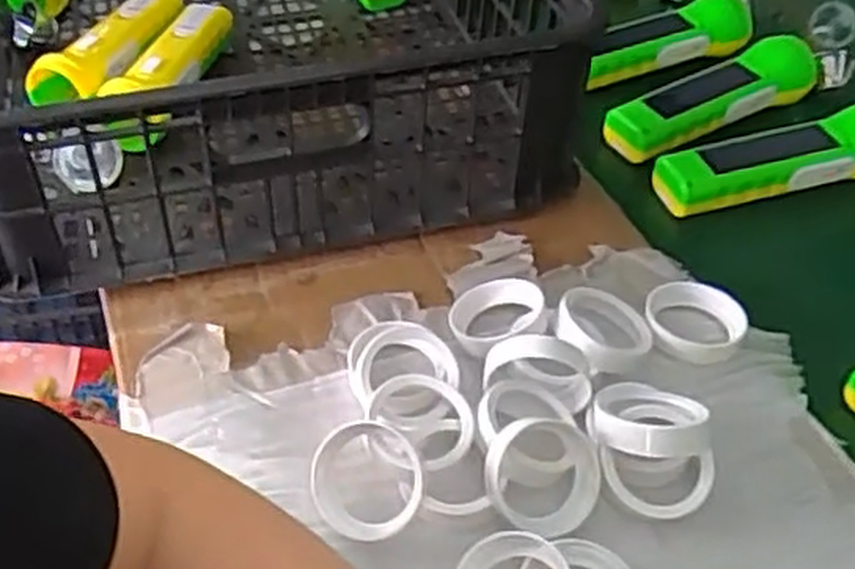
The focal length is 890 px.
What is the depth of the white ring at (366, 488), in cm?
42.5
